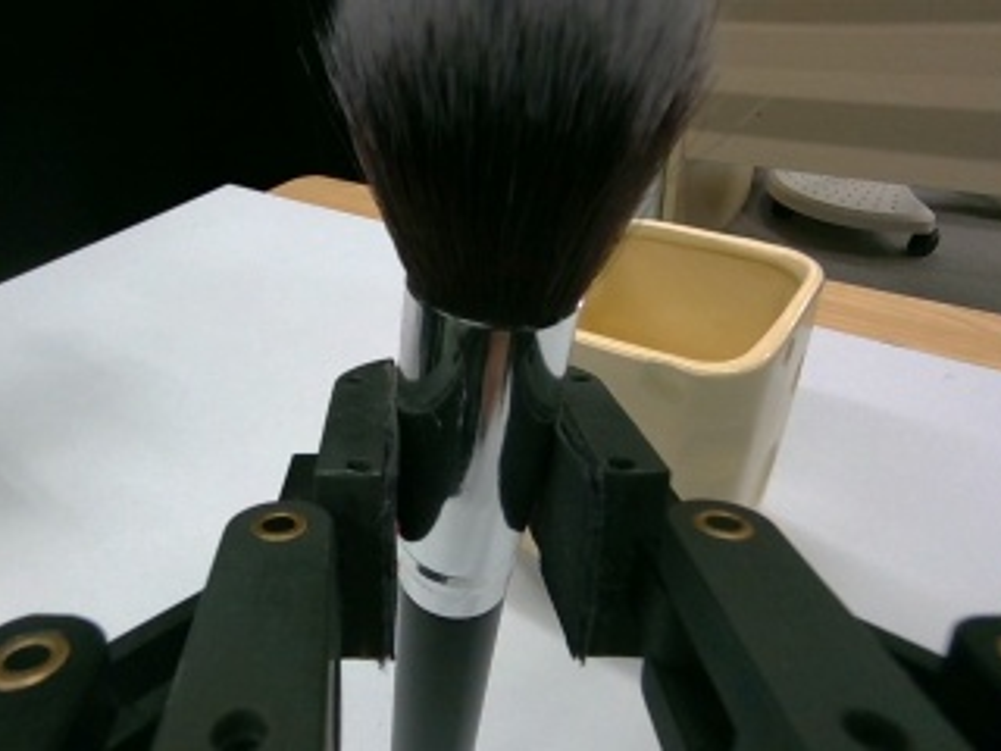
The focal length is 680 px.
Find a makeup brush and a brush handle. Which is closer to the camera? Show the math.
Makeup brush: at (520, 101), depth ≈ 5.9 cm
Brush handle: at (445, 646), depth ≈ 9.5 cm
Comparison: 5.9 < 9.5
Closer: makeup brush
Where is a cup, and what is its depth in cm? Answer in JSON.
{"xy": [699, 308], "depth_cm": 23.9}
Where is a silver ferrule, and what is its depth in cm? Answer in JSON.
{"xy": [477, 370], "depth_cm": 7.6}
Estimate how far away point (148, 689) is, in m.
0.062
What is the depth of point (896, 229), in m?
1.520
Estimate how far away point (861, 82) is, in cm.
111.9
